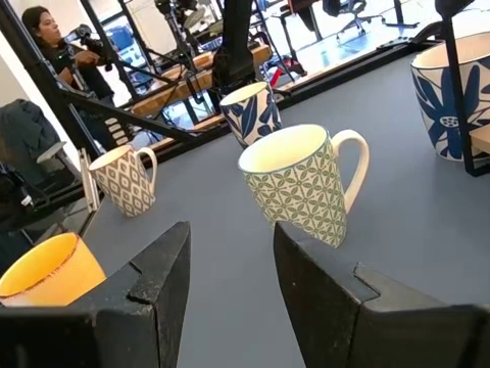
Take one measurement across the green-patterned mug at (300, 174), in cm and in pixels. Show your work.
True size ≈ 11.9 cm
Endpoints: (242, 154), (358, 194)
Size in pixels = √((358 − 242)² + (194 − 154)²) = 123 px
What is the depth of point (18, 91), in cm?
353.2
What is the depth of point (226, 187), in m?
0.508
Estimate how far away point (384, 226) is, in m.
0.311
